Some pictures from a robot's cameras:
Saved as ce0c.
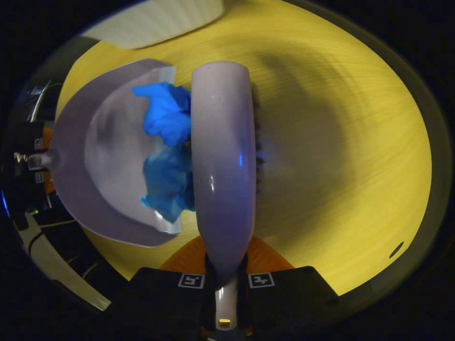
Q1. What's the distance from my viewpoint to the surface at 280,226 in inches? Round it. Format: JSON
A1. {"value_in": 5}

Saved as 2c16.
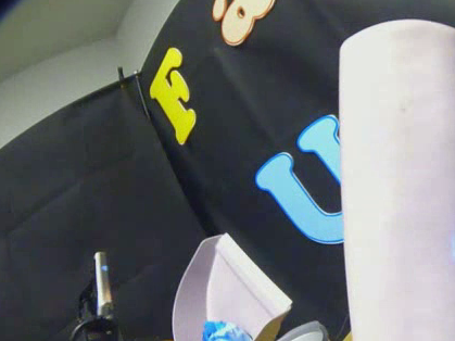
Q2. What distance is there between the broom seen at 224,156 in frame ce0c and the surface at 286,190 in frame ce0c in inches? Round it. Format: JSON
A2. {"value_in": 3}

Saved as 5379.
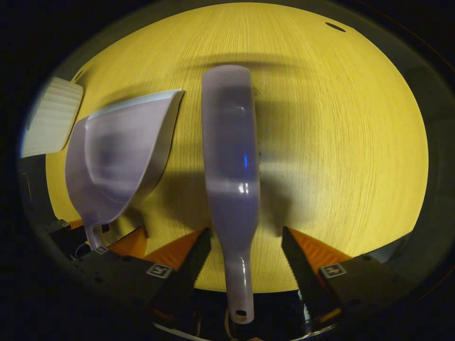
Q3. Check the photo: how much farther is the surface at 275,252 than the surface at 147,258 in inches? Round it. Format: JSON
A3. {"value_in": 2}

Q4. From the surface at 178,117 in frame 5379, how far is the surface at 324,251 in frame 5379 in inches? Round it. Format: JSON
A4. {"value_in": 7}

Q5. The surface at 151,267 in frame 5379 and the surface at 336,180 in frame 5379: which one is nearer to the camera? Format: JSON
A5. {"value": "surface at 151,267 in frame 5379"}

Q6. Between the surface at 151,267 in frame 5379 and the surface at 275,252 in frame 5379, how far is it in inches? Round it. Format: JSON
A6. {"value_in": 5}

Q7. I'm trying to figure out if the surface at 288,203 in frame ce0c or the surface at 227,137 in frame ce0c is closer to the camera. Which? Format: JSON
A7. {"value": "surface at 227,137 in frame ce0c"}

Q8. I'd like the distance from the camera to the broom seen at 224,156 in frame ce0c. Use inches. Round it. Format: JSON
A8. {"value_in": 3}

